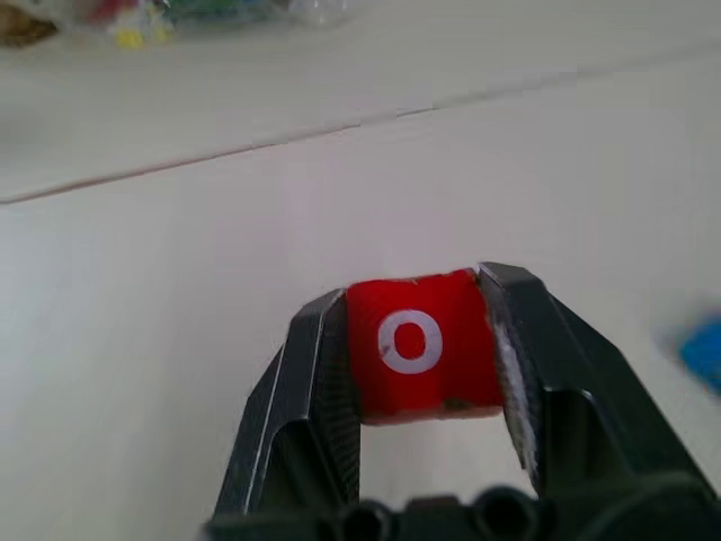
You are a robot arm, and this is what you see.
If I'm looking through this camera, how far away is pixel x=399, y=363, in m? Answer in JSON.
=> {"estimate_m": 0.094}
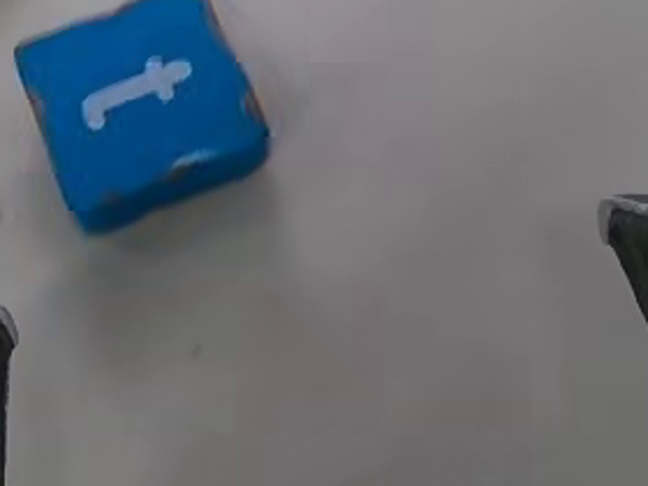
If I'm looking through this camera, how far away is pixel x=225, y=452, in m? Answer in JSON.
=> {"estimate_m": 0.118}
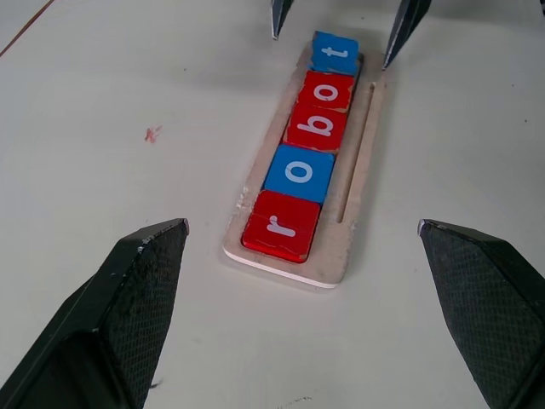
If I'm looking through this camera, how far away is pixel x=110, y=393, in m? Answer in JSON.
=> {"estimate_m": 0.061}
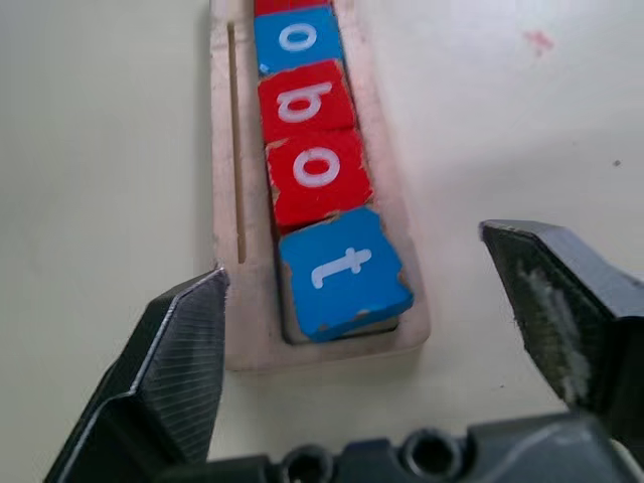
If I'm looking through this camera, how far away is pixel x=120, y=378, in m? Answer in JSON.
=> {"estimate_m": 0.062}
